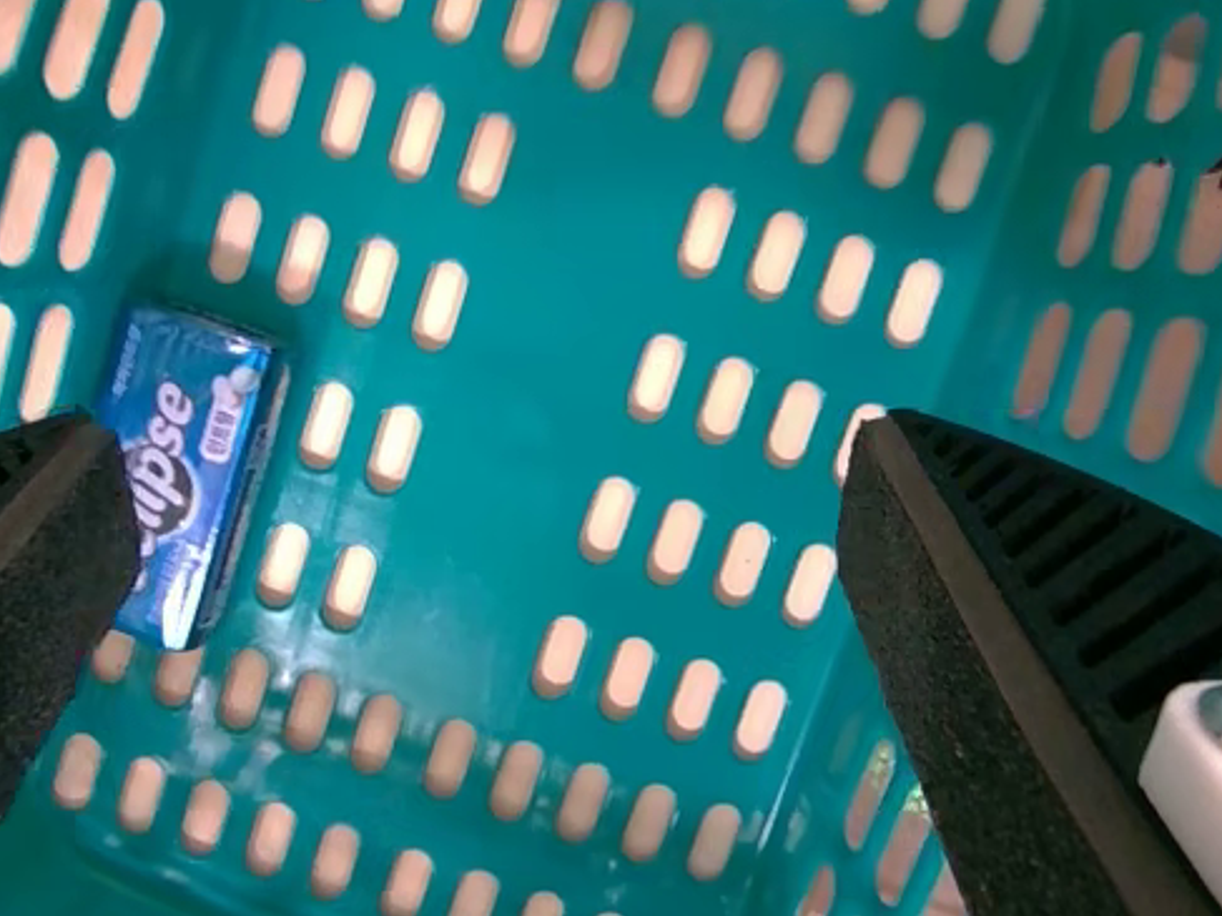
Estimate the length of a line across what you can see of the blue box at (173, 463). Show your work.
True span ≈ 7.7 cm
Edge pixels: (125, 631), (214, 320)
Span in pixels = √((214 − 125)² + (631 − 320)²) = 323 px
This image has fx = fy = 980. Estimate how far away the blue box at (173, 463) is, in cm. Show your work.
Depth = focal length × true span ÷ span in pixels = 980 × 7.7 ÷ 323 = 23.4 cm
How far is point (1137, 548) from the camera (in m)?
0.08
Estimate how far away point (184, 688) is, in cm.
25.1
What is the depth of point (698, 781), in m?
0.25
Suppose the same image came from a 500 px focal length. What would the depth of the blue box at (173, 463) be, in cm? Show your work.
Depth = focal length × true span ÷ span in pixels = 500 × 7.7 ÷ 323 = 11.9 cm
